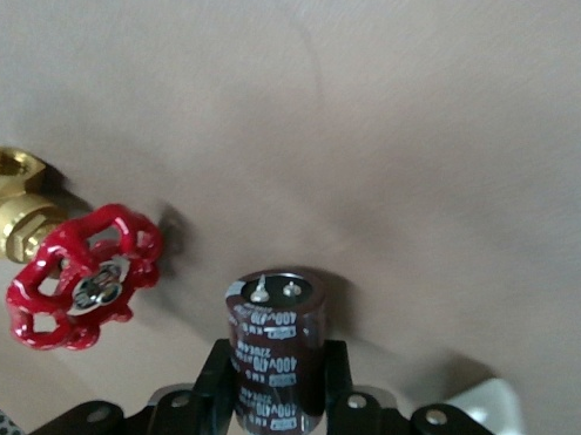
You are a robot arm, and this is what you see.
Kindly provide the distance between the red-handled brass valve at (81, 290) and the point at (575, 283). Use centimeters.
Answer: 15.0
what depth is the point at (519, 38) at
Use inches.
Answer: 4.6
